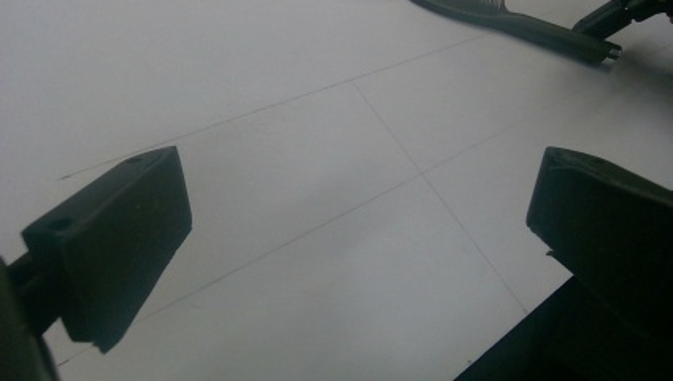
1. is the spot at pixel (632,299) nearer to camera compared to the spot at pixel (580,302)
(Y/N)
Y
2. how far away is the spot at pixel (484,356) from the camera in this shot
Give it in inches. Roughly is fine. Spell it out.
seven inches
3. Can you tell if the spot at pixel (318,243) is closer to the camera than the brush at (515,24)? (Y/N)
Y
